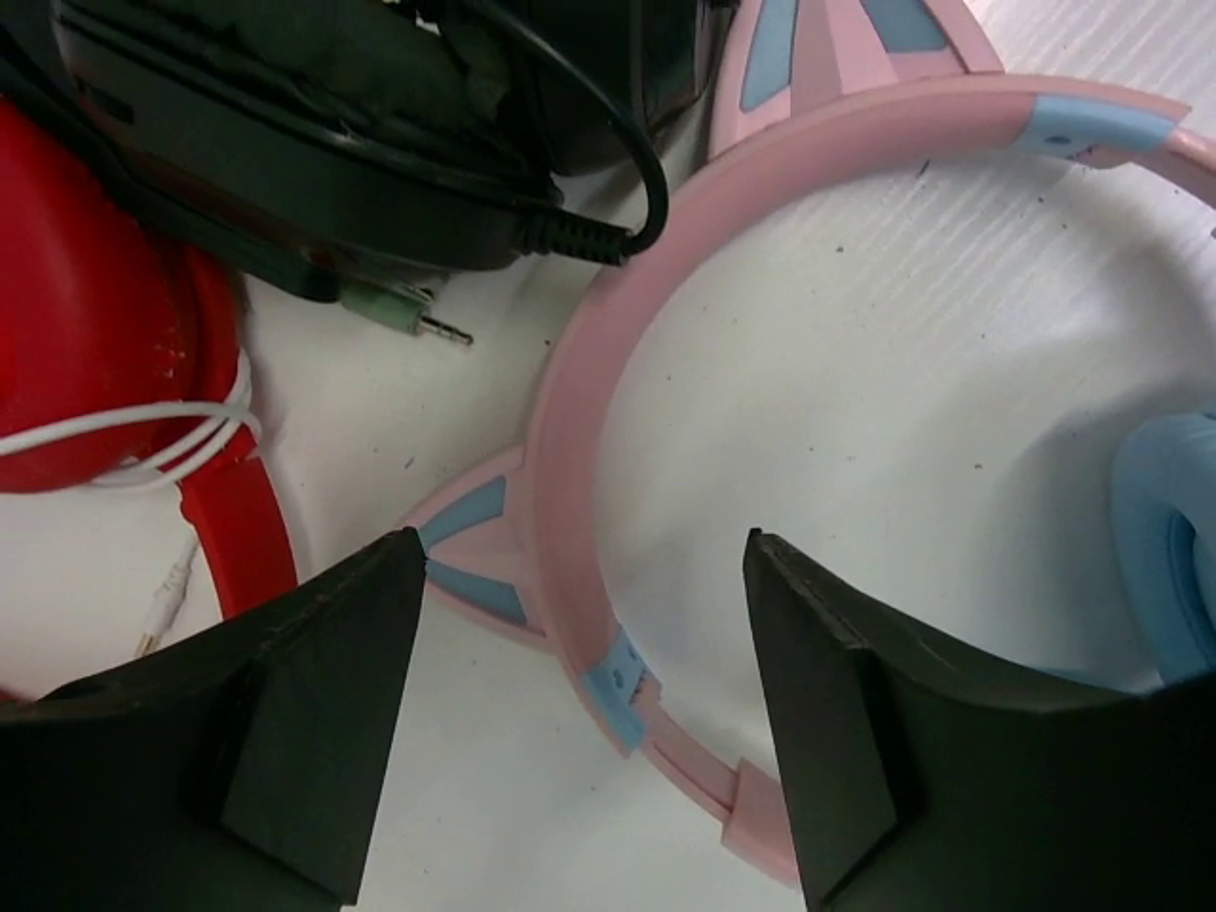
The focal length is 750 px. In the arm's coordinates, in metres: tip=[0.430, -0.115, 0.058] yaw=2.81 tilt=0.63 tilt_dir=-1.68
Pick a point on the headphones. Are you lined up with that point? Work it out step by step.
Headphones: at (314, 141)
Where the gripper would land if lowered straight down: (616, 481)
Error right in the image ≈ -0.031 m
Error up in the image ≈ 0.073 m
Image right, in the arm's axes = (cos(yaw), sin(yaw)) = (cos(2.81), sin(2.81)) = (-0.946, 0.326)
Image up, in the arm's axes = (-sin(yaw), cos(yaw)) = (-0.326, -0.946)
Move = error right * image right + error up * image up = -0.031 * (-0.946, 0.326) + 0.073 * (-0.326, -0.946) = (0.006, -0.079) m
Target = tip + move = (0.430, -0.115) + (0.006, -0.079) = (0.436, -0.194) m
Length of the move = sqrt(0.006^2 + (-0.079)^2) = 0.079 m
Lined up (within 0.02 m)? 0.079 >= 0.02, so no
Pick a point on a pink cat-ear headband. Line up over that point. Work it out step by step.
Pink cat-ear headband: at (838, 90)
Where the gripper would land if lowered straight down: (616, 481)
Error right in the image ≈ 0.047 m
Error up in the image ≈ 0.086 m
Image right, in the arm's axes = (cos(yaw), sin(yaw)) = (cos(2.81), sin(2.81)) = (-0.946, 0.326)
Image up, in the arm's axes = (-sin(yaw), cos(yaw)) = (-0.326, -0.946)
Move = error right * image right + error up * image up = 0.047 * (-0.946, 0.326) + 0.086 * (-0.326, -0.946) = (-0.072, -0.066) m
Target = tip + move = (0.430, -0.115) + (-0.072, -0.066) = (0.358, -0.181) m
Length of the move = sqrt((-0.072)^2 + (-0.066)^2) = 0.098 m
Lined up before the move (within 0.02 m)? 0.098 >= 0.02, so no
